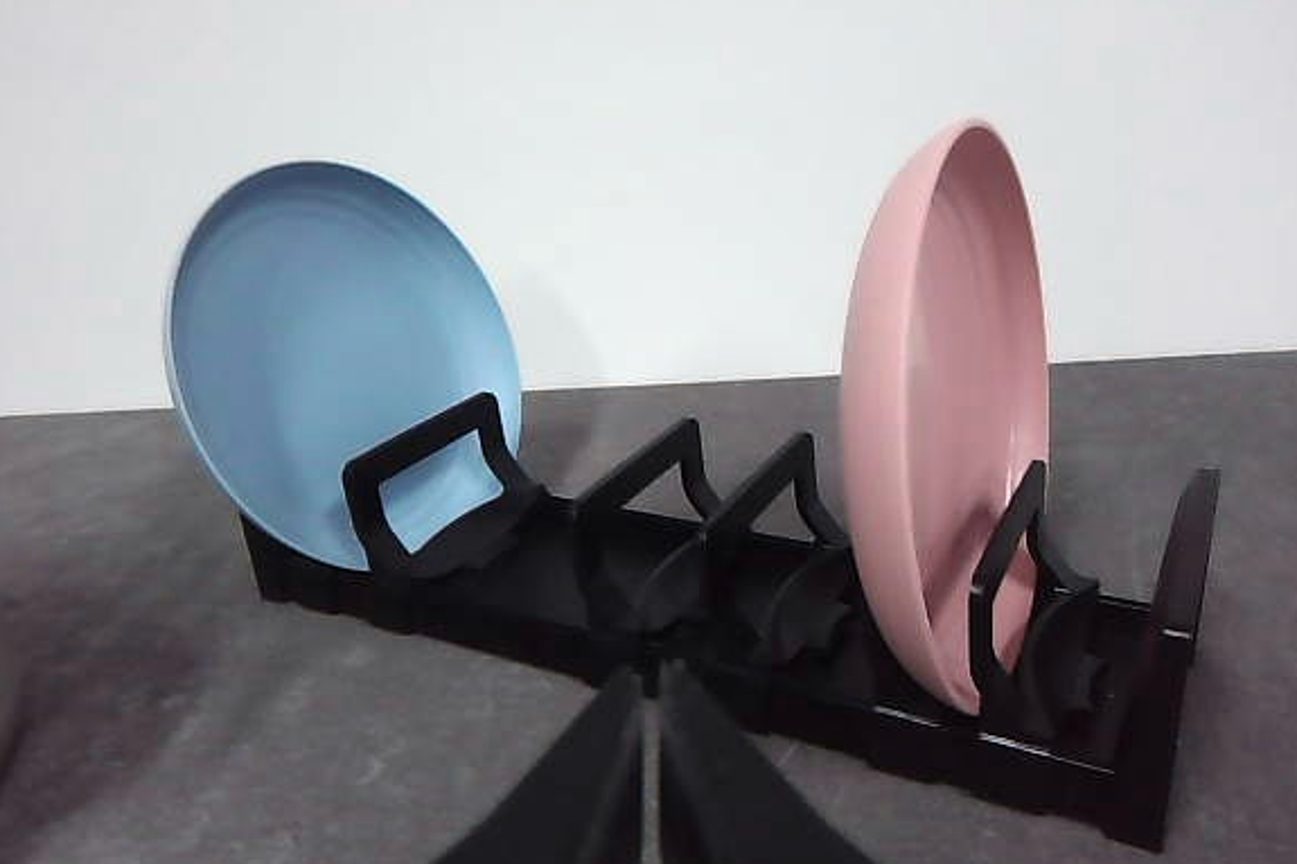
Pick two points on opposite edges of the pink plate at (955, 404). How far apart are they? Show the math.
True size: about 17.4 cm
Edge pixels: (943, 131), (943, 698)
Apparent size = 698 - 131 = 567 px
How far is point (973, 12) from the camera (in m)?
0.650
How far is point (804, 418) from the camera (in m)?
0.667
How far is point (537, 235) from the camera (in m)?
0.728
